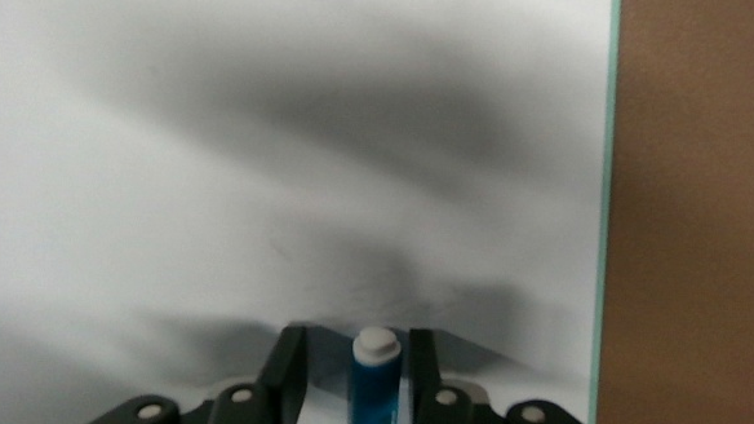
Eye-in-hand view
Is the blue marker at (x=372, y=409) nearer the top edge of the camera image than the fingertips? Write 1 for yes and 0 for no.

0

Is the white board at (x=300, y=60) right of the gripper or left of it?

left

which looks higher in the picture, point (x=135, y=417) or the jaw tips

the jaw tips

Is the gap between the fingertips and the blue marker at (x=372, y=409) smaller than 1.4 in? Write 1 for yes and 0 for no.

1

